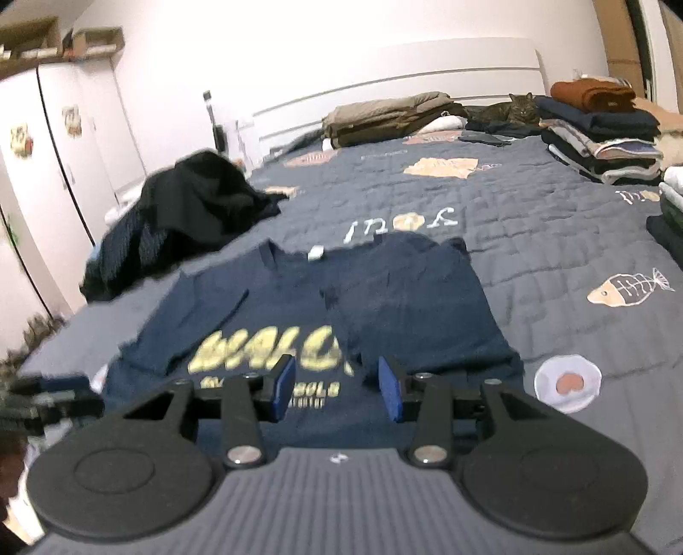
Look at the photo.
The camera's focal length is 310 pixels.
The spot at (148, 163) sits 2.12m from the camera.
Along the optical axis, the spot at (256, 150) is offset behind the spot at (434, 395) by 1.82m.
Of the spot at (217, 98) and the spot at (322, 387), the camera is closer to the spot at (322, 387).
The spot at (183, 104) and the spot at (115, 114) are 0.66m apart.
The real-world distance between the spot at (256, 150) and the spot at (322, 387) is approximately 1.97m.
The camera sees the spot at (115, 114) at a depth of 1.79m.
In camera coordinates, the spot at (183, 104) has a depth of 1.82m.
